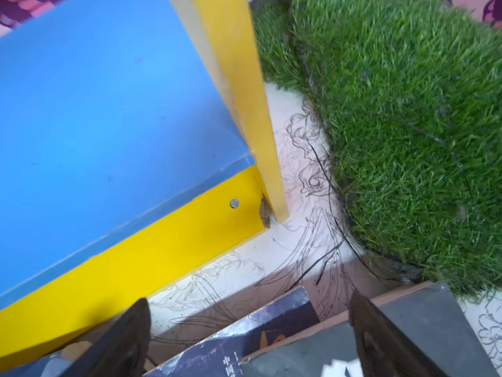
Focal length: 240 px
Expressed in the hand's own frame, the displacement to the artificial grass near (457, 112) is 16 centimeters right, 5 centimeters up and 13 centimeters forward.
